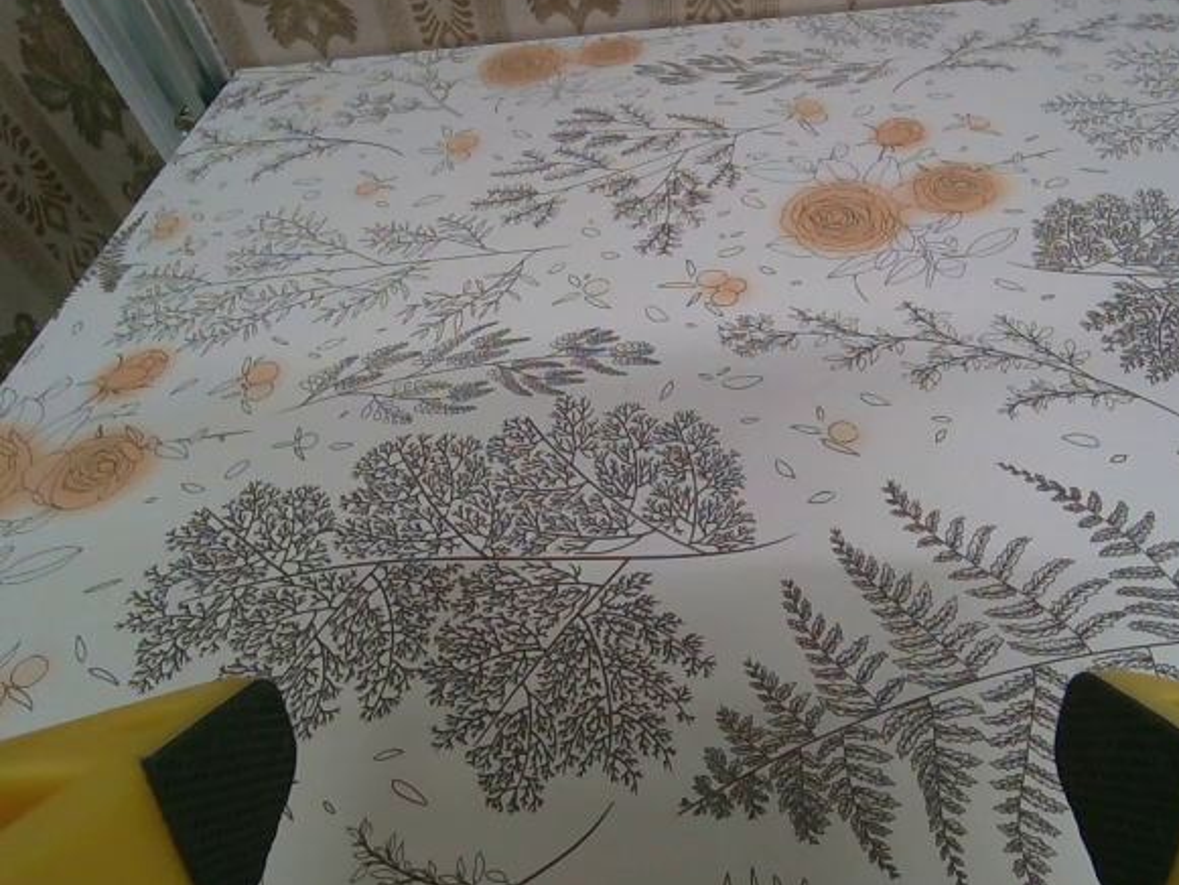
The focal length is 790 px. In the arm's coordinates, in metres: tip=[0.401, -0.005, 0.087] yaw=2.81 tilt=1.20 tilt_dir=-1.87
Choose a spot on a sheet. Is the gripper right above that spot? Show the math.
Sheet: at (670, 431)
Where the gripper would land: (705, 866)
Gap right in the image ≈ -0.004 m
Gap up in the image ≈ 0.106 m
Image right, in the arm's axes = (cos(yaw), sin(yaw)) = (cos(2.81), sin(2.81)) = (-0.946, 0.326)
Image up, in the arm's axes = (-sin(yaw), cos(yaw)) = (-0.326, -0.946)
Move = gap right * image right + gap up * image up = -0.004 * (-0.946, 0.326) + 0.106 * (-0.326, -0.946) = (-0.031, -0.102) m
New position = tip + move = (0.401, -0.005) + (-0.031, -0.102) = (0.370, -0.107) m
Length of the move = sqrt((-0.031)^2 + (-0.102)^2) = 0.107 m
Lined up (within 0.02 m)? 0.107 >= 0.02, so no
